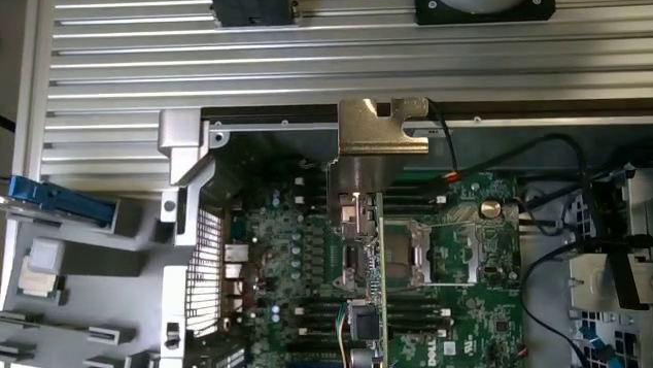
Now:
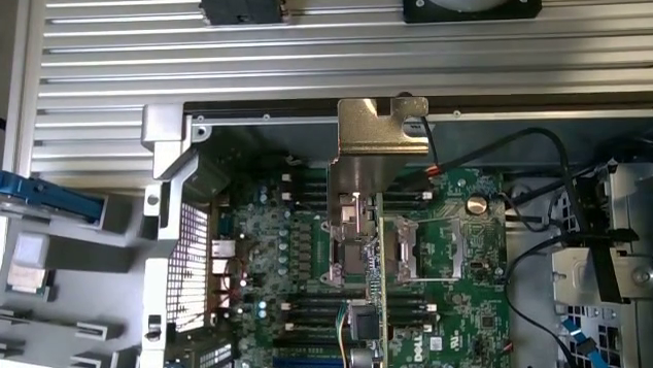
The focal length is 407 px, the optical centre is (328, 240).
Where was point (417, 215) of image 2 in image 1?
[431, 219]
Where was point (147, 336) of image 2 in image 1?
[166, 344]
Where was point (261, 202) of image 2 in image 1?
[273, 206]
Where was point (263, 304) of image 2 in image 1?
[276, 309]
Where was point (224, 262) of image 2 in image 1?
[237, 266]
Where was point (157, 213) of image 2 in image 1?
[173, 219]
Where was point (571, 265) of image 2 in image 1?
[589, 271]
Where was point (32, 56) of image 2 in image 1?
[41, 57]
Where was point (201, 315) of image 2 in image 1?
[214, 320]
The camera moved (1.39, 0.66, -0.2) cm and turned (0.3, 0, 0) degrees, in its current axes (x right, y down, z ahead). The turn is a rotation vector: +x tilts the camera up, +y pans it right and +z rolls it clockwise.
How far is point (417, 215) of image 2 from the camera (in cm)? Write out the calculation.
In image 1: (431, 219)
Lens distortion: small
Corrected for the turn = (431, 219) rotated by (-0.3, 0, 0) degrees = (431, 221)
Parallax in x = 431 - 417 = 14 px
Pixels from centre = 431 - 328 = 103 px
Depth = (focal length * move right - pixels from centre * move ahead) / parallax = (407 * 1.39 - 103 * (-0.2)) / 14 = (565.73 - (-20.6)) / 14 = 586.33 / 14 = 41.9 cm
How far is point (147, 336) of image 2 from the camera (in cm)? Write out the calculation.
In image 1: (166, 344)
Lens distortion: small
Corrected for the turn = (166, 344) rotated by (-0.3, 0, 0) degrees = (166, 346)
Parallax in x = 166 - 147 = 19 px
Pixels from centre = 166 - 328 = -162 px
Depth = (focal length * move right - pixels from centre * move ahead) / parallax = (407 * 1.39 - (-162) * (-0.2)) / 19 = (565.73 - 32.4) / 19 = 533.33 / 19 = 28.1 cm
